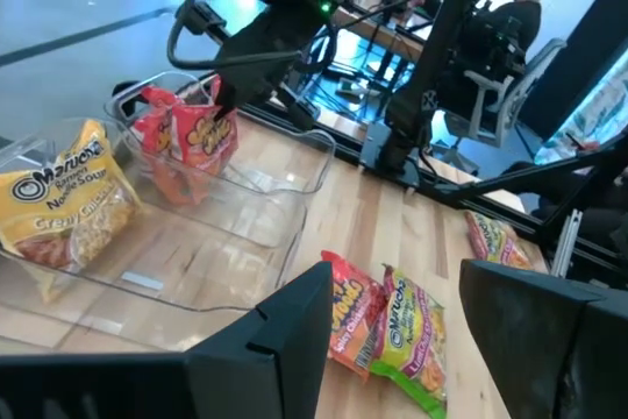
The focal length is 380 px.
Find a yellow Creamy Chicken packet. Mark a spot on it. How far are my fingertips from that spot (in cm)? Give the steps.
Where the fingertips would meet: pixel (396, 279), depth ≈ 11.0 cm
Yellow Creamy Chicken packet: pixel (62, 205), depth ≈ 32.9 cm
Ahead = object depth - fingertip depth = 32.9 - 11.0 = 21.9 cm
Right of the fingertips ≈ -27.5 cm
Down from the fingertips ≈ -2.6 cm
Straight-line distance = √(ahead² + right² + down²) = √(21.9² + (-27.5)² + (-2.6)²) = 35.3 cm
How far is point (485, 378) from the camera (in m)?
0.476
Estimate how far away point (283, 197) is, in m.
0.590
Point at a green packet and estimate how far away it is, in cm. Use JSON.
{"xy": [411, 333], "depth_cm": 41.5}
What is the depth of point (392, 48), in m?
1.867
